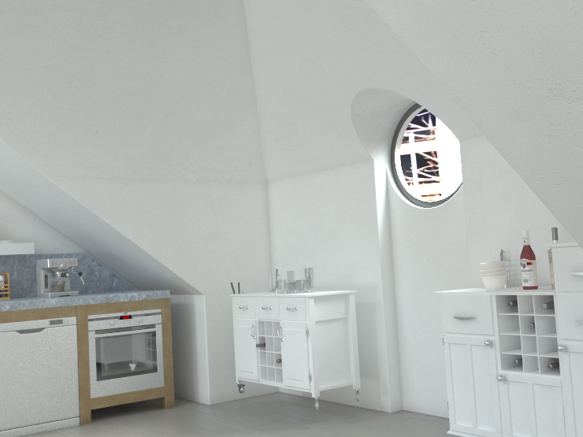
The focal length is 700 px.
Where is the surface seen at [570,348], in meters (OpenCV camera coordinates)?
(1.37, 0.64, 3.47)

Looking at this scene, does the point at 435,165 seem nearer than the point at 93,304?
No

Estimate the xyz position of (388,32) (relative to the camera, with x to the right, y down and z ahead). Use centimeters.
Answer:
(59, -112, 421)

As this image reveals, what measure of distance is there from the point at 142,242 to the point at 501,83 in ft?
12.5

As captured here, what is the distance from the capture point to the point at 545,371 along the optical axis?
3.66 m

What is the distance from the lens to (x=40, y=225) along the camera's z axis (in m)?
6.16

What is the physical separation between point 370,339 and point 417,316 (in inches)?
16.9

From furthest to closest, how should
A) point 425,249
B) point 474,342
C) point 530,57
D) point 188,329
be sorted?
point 188,329
point 425,249
point 474,342
point 530,57

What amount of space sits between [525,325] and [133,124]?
122 inches

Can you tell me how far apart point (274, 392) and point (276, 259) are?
46.2 inches

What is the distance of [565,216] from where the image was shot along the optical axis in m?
2.75

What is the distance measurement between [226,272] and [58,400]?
5.53 ft

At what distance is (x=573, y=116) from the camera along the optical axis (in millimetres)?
2285

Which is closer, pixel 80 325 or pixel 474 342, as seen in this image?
pixel 474 342

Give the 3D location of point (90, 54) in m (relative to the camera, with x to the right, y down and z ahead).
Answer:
(-1.32, -1.07, 4.52)

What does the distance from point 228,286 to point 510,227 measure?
8.47ft

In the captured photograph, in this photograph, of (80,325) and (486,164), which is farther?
(80,325)

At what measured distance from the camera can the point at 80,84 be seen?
4728 millimetres

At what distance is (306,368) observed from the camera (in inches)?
192

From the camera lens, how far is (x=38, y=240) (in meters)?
6.14

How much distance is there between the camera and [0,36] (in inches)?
162

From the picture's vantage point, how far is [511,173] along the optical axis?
4.32 metres

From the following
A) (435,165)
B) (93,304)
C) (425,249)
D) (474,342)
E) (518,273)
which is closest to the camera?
(474,342)
